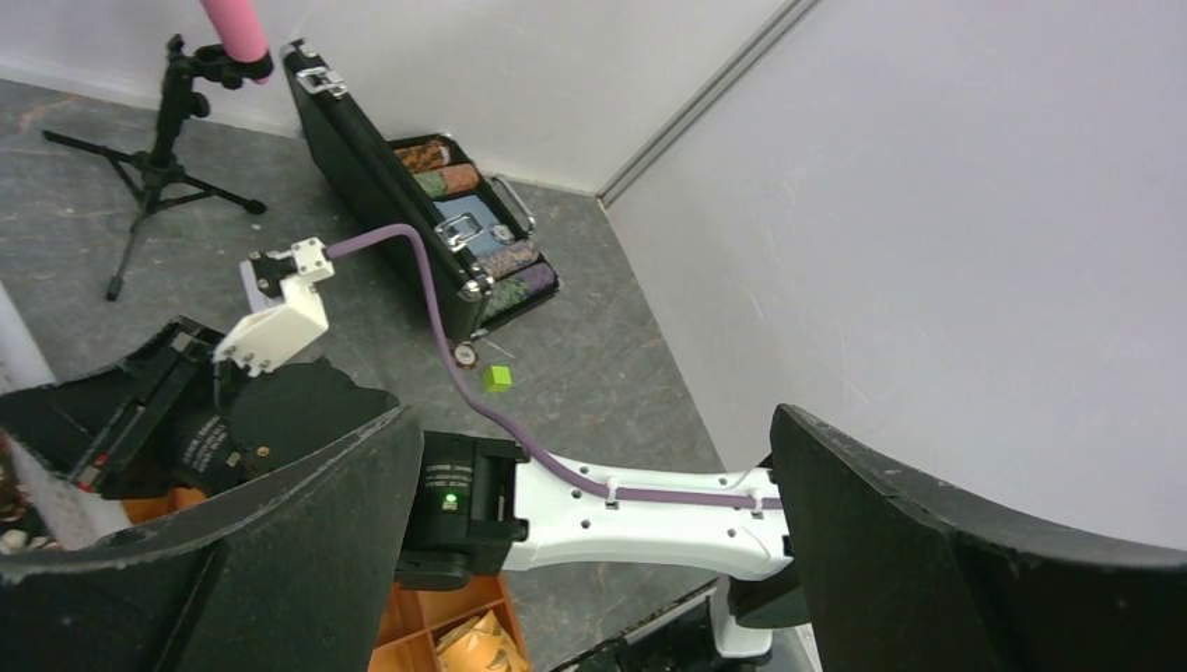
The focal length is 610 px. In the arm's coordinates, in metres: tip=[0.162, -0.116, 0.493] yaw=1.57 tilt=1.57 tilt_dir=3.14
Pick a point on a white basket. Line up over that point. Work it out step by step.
White basket: pixel (80, 517)
Spot straight below the gripper: below the picture
Offset right in the picture ≈ -0.109 m
Offset up in the picture ≈ 0.056 m
Picture right, in the arm's axes = (cos(yaw), sin(yaw)) = (cos(1.57), sin(1.57)) = (0.001, 1.000)
Picture up, in the arm's axes = (-sin(yaw), cos(yaw)) = (-1.000, 0.001)
Move = offset right · picture right + offset up · picture up = -0.109 · (0.001, 1.000) + 0.056 · (-1.000, 0.001) = (-0.056, -0.109) m
Goal = tip + move = (0.162, -0.116) + (-0.056, -0.109) = (0.106, -0.225) m
Distance to move = √((-0.056)² + (-0.109)²) = 0.123 m
Lined up already (within 0.02 m)? 0.123 ≥ 0.02, so no
